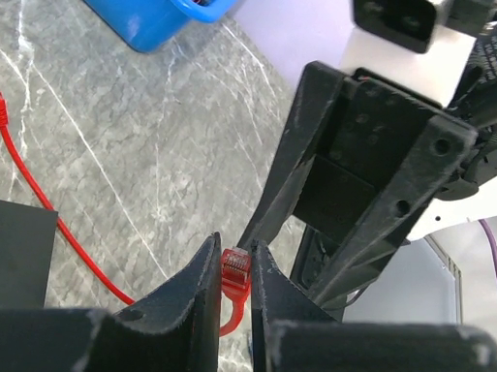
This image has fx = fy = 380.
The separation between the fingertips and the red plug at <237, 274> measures 0.5 inches.
